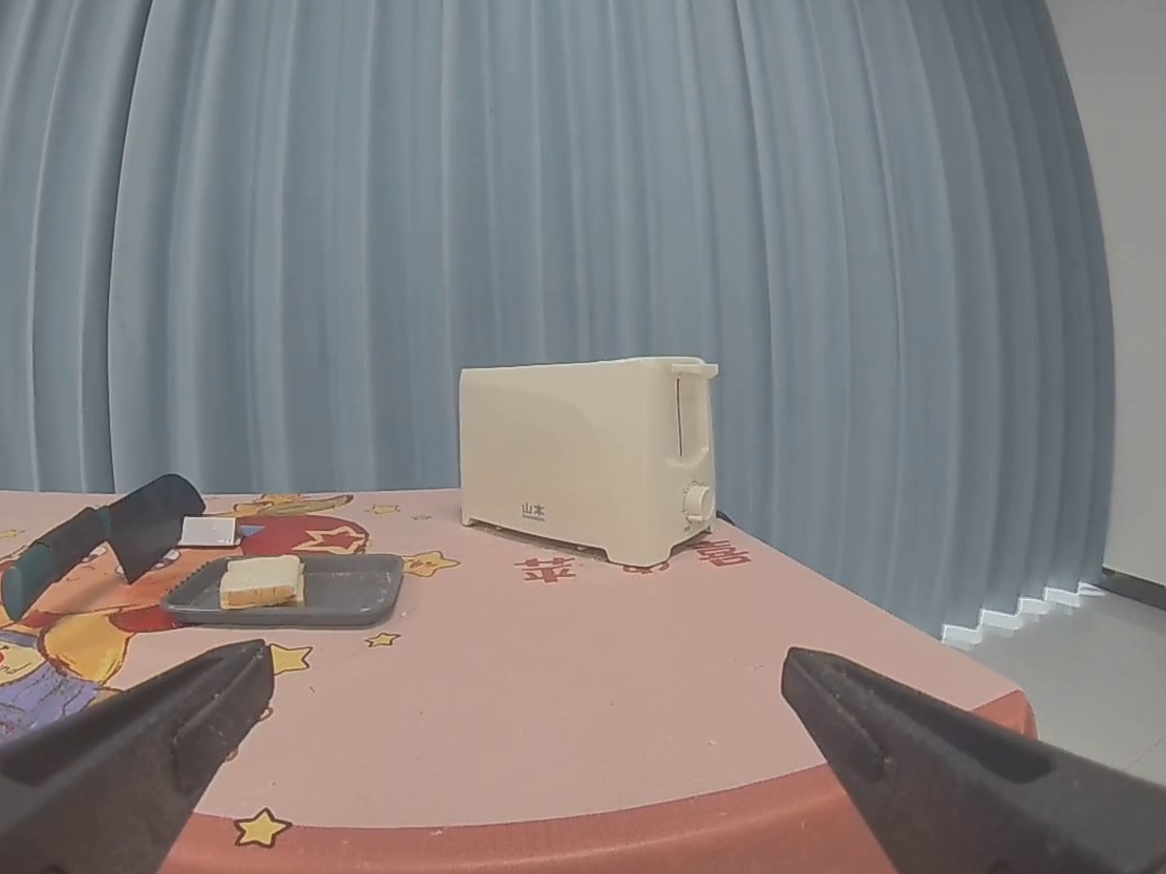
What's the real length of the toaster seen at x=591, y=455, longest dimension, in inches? 9.3 inches
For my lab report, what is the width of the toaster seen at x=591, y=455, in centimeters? 14.7 centimeters
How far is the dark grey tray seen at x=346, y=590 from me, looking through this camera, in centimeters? 35.6 centimeters
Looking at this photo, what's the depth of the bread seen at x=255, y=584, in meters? 0.310 meters
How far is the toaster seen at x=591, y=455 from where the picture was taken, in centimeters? 42.3 centimeters
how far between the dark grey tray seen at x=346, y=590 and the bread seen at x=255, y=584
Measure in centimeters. 6.7 centimeters
